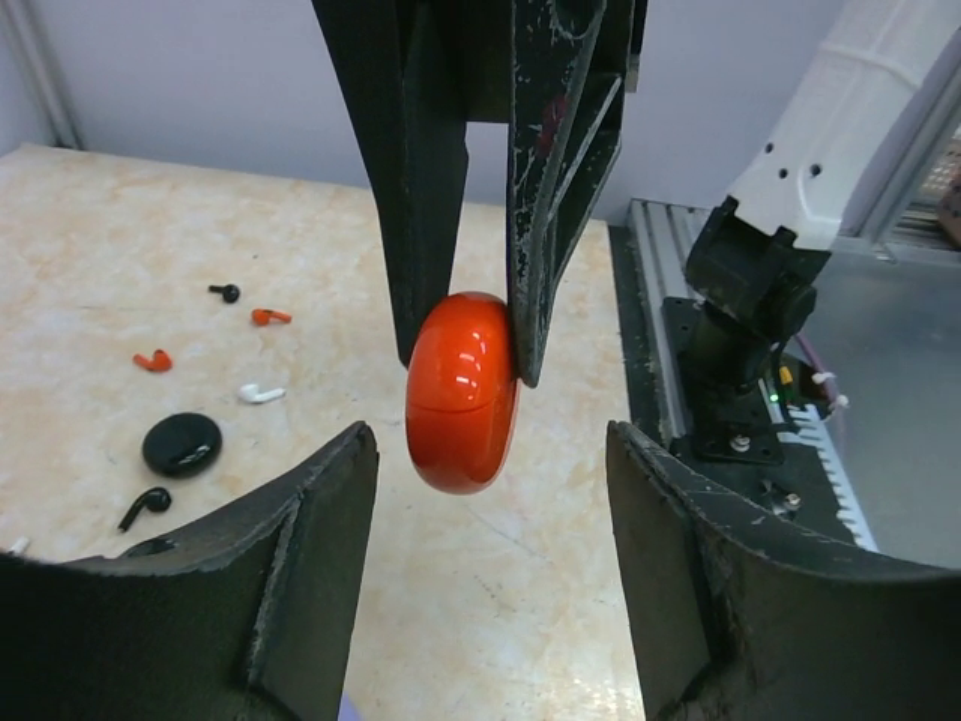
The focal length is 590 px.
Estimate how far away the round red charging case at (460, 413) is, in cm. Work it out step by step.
Physical size ~ 4.5 cm
Edge pixels: (455, 493), (469, 294)
Size in the image = sqrt((469 - 455)**2 + (493 - 294)**2) = 199 px
Distance = focal length * physical size / size in the image = 590 * 4.5 / 199 = 13.3 cm
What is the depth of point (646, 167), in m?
0.713
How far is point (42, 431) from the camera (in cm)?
39.8
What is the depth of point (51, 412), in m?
0.411
